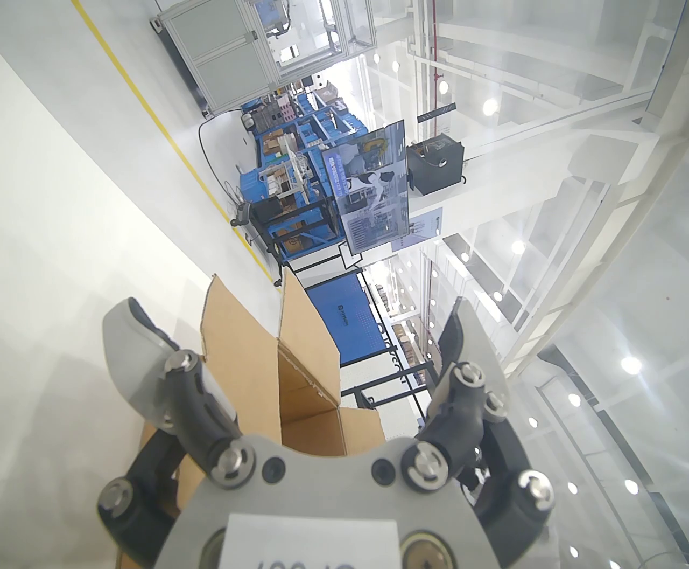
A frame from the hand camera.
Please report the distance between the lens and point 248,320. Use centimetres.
Maybe 23.1 cm.

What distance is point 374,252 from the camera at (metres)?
It's roughly 3.941 m from the lens.

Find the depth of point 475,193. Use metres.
3.584 m.

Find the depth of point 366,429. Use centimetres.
Its depth is about 53.2 cm.

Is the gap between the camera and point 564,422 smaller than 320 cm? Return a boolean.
False

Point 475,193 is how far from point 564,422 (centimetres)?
Close to 487.2 cm.

